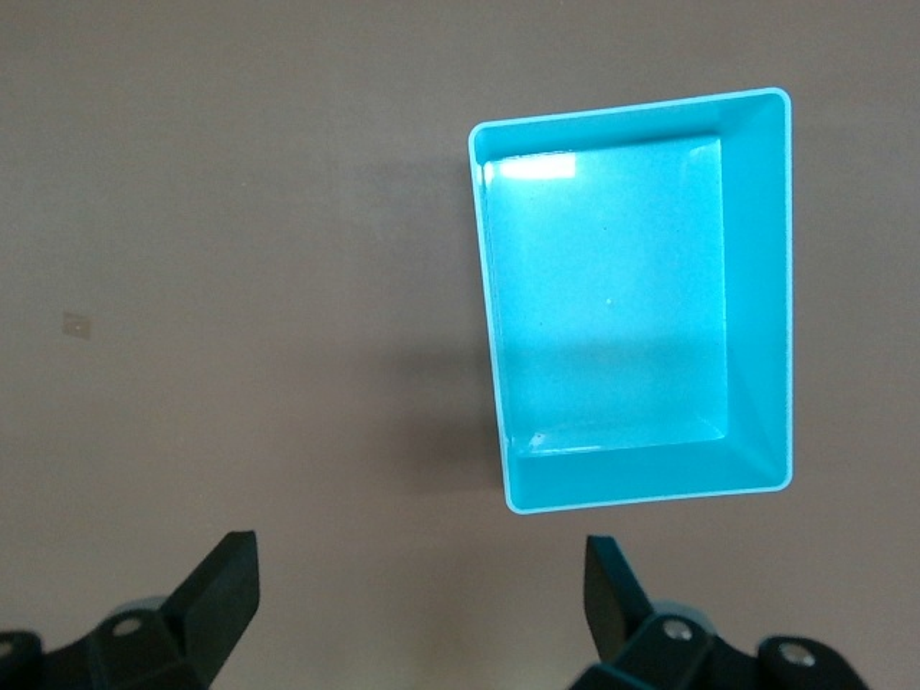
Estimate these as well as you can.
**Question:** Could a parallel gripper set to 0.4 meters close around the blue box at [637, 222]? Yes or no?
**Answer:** yes

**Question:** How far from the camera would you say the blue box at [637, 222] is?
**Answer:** 52.3 centimeters

